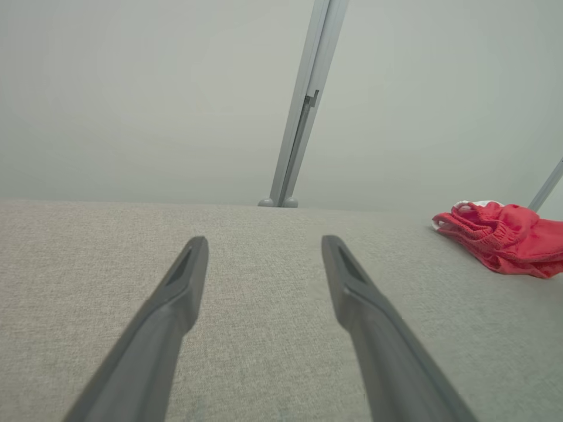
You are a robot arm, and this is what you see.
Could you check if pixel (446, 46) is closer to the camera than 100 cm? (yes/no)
Yes.
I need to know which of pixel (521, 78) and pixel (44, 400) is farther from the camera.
Pixel (521, 78).
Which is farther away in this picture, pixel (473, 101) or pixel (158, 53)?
Pixel (473, 101).
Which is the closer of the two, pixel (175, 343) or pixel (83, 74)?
Pixel (175, 343).
